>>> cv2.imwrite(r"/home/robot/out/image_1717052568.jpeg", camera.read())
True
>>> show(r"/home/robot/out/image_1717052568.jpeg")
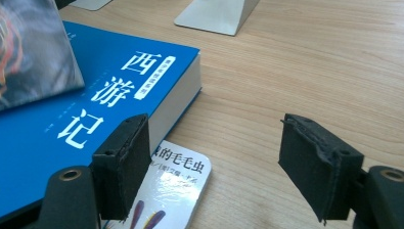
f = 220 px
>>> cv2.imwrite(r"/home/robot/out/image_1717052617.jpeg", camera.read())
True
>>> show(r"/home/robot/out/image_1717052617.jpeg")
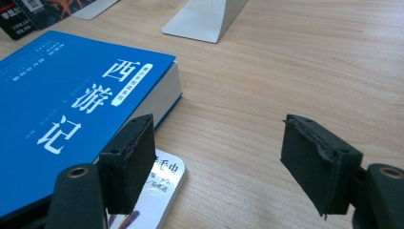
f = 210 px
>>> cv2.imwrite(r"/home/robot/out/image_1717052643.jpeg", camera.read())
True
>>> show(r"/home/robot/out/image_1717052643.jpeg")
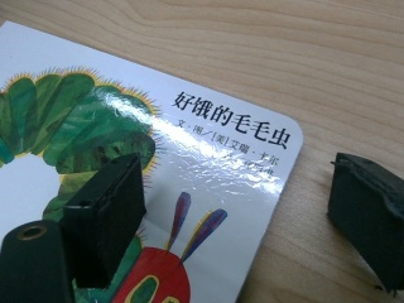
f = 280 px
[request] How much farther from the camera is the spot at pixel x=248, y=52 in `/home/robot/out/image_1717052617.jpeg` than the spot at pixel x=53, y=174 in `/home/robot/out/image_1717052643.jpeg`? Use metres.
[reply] 0.115 metres
